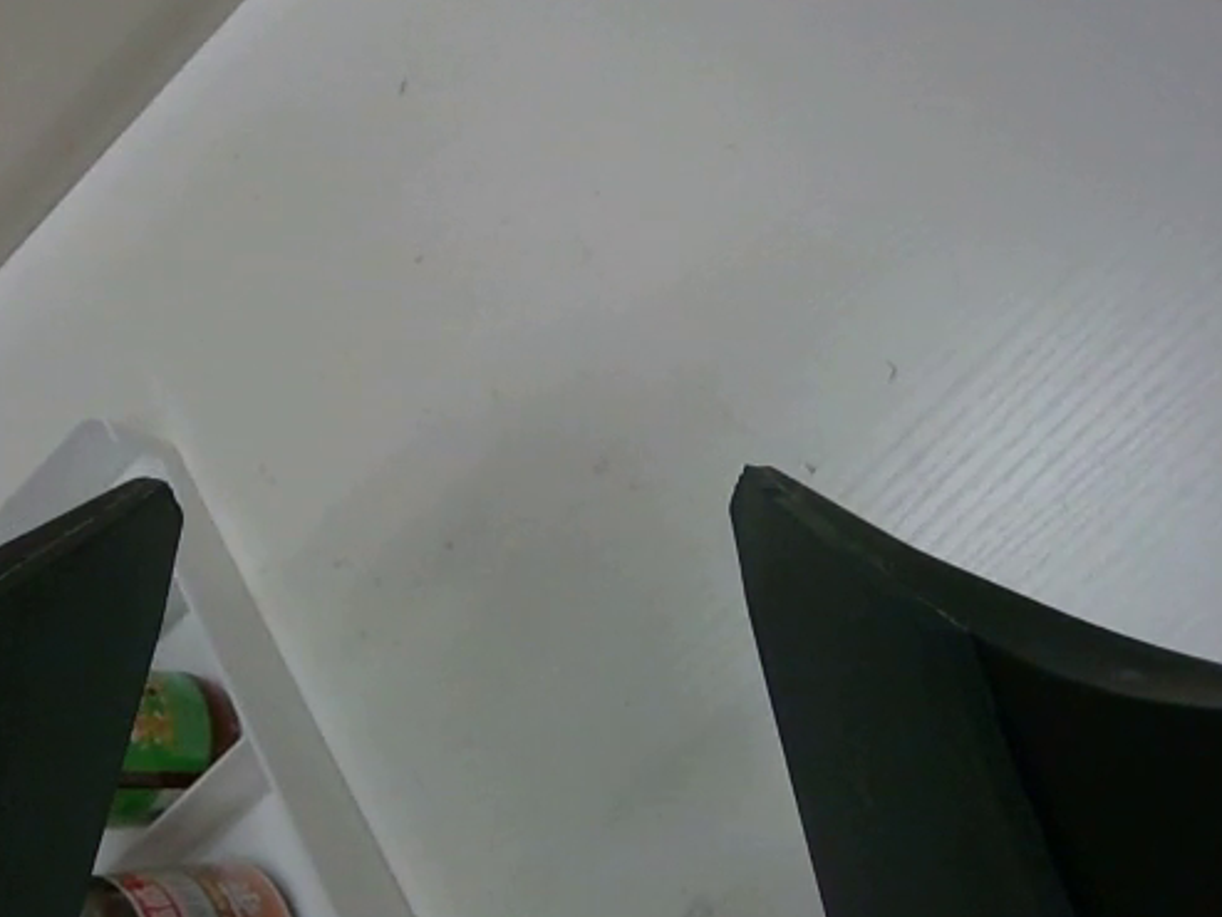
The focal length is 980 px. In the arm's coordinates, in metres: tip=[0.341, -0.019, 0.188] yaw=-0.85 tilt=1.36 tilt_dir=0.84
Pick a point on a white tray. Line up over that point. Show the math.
White tray: pixel (301, 841)
Going straight down, the gripper lands at: (763, 651)
Gap right in the image: about -0.137 m
Gap up in the image: about -0.047 m
Image right, in the arm's axes = (cos(yaw), sin(yaw)) = (cos(-0.85), sin(-0.85)) = (0.660, -0.751)
Image up, in the arm's axes = (-sin(yaw), cos(yaw)) = (0.751, 0.660)
Move = gap right * image right + gap up * image up = -0.137 * (0.660, -0.751) + (-0.047) * (0.751, 0.660) = (-0.126, 0.072) m
Target = tip + move = (0.341, -0.019) + (-0.126, 0.072) = (0.215, 0.053) m
Distance to move = sqrt((-0.126)^2 + 0.072^2) = 0.145 m
Already lined up (within 0.02 m)? 0.145 >= 0.02, so no
